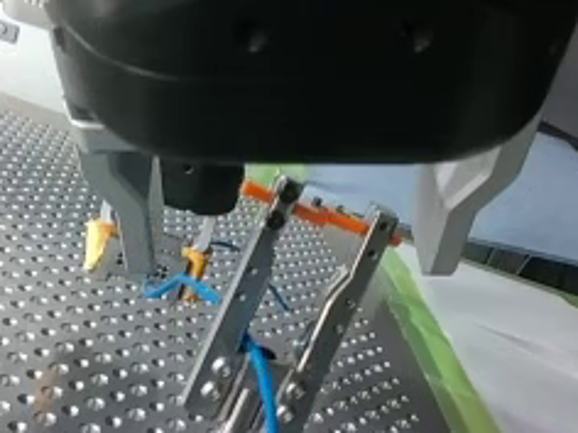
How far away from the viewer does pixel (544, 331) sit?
0.757 metres.
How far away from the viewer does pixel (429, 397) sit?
0.490 metres.
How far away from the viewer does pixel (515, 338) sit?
0.695 metres.
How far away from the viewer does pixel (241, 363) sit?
0.181 metres.
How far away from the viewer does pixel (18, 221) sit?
0.489 metres.
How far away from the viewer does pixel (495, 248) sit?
0.936 metres.
